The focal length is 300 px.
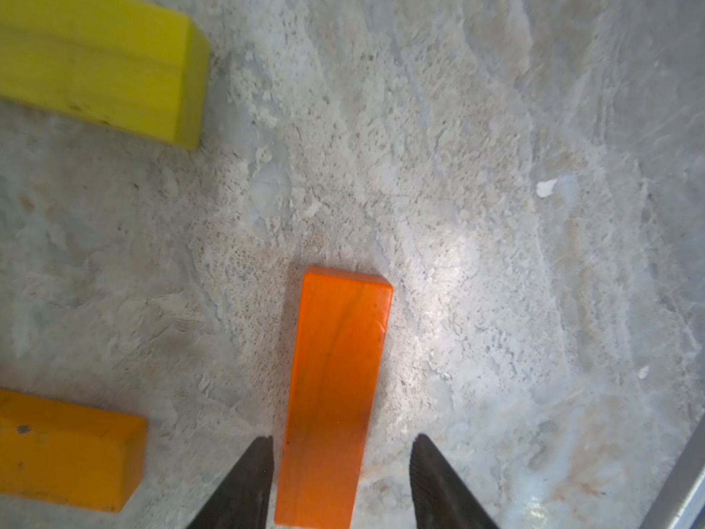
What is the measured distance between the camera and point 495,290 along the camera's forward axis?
0.358ft

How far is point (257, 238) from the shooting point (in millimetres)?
97

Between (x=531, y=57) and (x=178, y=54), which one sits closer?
(x=178, y=54)

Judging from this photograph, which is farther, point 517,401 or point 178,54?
point 517,401

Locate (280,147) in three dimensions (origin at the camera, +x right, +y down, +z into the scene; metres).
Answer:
(-0.023, -0.034, 0.093)

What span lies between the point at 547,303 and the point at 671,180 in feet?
0.190

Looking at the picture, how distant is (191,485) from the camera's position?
109 mm

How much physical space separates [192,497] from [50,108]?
0.130 meters

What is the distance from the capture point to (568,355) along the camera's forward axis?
0.117m

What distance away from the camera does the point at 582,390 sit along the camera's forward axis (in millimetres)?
121

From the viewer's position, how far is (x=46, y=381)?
0.098 metres

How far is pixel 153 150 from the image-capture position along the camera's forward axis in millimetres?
89

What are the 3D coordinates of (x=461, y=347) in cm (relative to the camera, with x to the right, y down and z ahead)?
(4.1, 3.0, 11.1)

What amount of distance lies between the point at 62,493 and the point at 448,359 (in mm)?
142

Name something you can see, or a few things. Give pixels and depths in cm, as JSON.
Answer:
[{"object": "orange bar", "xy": [335, 390], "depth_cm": 9.5}]

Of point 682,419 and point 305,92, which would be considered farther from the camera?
point 682,419

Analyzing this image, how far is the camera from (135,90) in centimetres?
7.7

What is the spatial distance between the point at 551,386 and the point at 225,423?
0.127 meters
